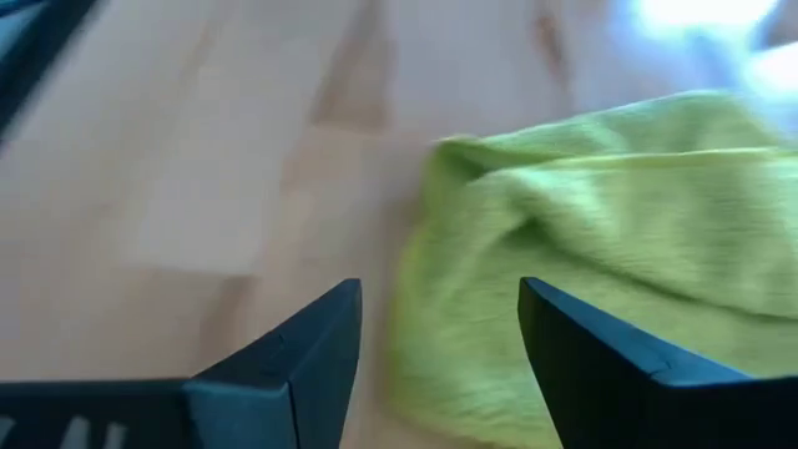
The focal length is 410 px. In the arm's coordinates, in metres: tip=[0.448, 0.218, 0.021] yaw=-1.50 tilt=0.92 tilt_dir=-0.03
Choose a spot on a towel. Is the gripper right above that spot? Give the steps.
Towel: pixel (627, 203)
Going straight down, the gripper lands at: (424, 324)
Offset right in the image ~ 0.066 m
Offset up in the image ~ 0.035 m
Image right, in the arm's axes = (cos(yaw), sin(yaw)) = (cos(-1.50), sin(-1.50)) = (0.071, -0.997)
Image up, in the arm's axes = (-sin(yaw), cos(yaw)) = (0.997, 0.071)
Move = offset right * image right + offset up * image up = 0.066 * (0.071, -0.997) + 0.035 * (0.997, 0.071) = (0.040, -0.063) m
Target = tip + move = (0.448, 0.218) + (0.040, -0.063) = (0.488, 0.155) m
Length of the move = sqrt(0.040**2 + (-0.063)**2) = 0.075 m
Lined up (within 0.02 m)? 0.075 >= 0.02, so no
